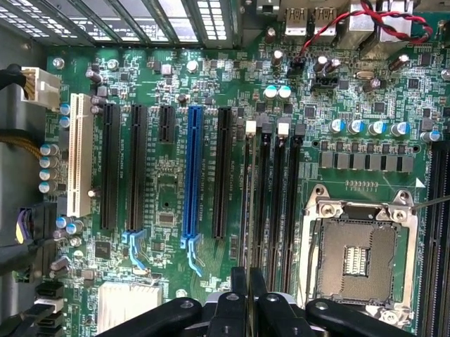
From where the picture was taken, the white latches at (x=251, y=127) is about 18 cm away.
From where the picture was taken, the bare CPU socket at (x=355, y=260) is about 19 cm away.
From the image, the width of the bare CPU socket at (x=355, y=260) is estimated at 5 cm.
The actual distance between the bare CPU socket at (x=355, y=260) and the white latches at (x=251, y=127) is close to 12 cm.
